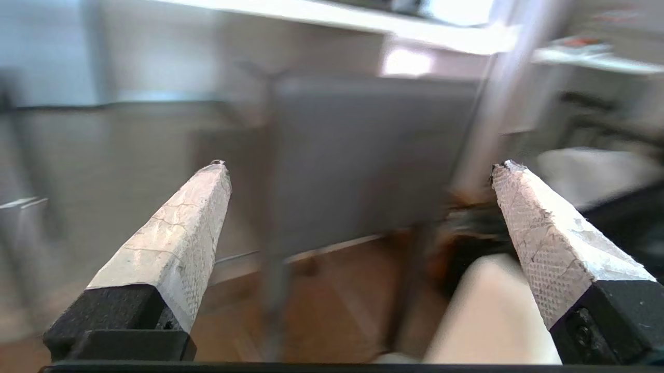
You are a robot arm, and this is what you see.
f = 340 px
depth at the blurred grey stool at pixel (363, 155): 44.6 centimetres
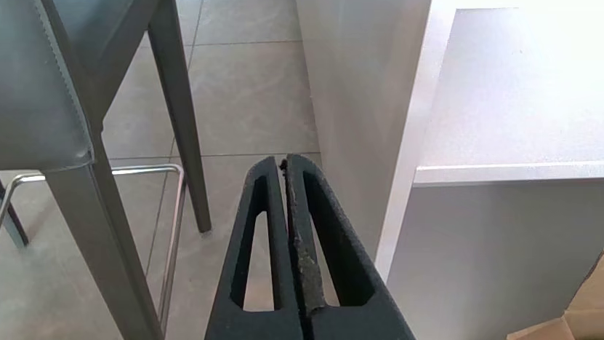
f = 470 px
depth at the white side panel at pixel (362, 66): 51.1 centimetres
